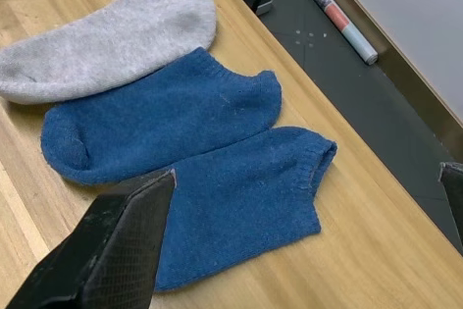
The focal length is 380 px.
1. What is the real-world size of the soft bright blue knit sock at (194, 107) at its longest, in centimeters? Just the number.
18.0
2. Give me the depth of the light grey sock at (149, 26). Use centimeters. Just the number.
33.2
3. Guess how far the soft bright blue knit sock at (194, 107) is from the lens. Use centimeters. Just the number.
30.0
